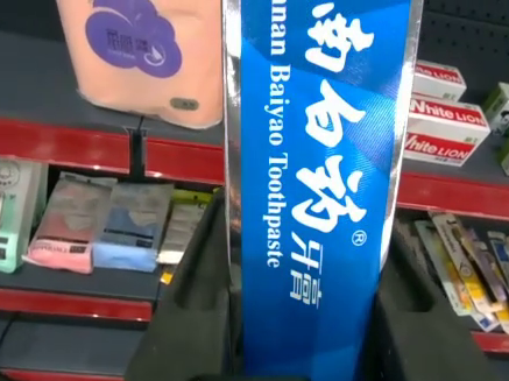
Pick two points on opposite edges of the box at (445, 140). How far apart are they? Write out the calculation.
True size ≈ 6.6 cm
Endpoints: (442, 164), (452, 102)
Size in the image = √((452 - 442)² + (164 - 102)²) = 63 px
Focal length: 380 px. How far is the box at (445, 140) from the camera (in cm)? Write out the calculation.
Distance from the camera = focal length · true size / size in the image = 380 · 6.6 / 63 = 39.8 cm
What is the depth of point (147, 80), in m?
0.347
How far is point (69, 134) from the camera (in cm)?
37.0
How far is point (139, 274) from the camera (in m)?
0.742
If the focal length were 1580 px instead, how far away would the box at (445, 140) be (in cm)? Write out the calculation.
Distance from the camera = focal length · true size / size in the image = 1580 · 6.6 / 63 = 165.5 cm
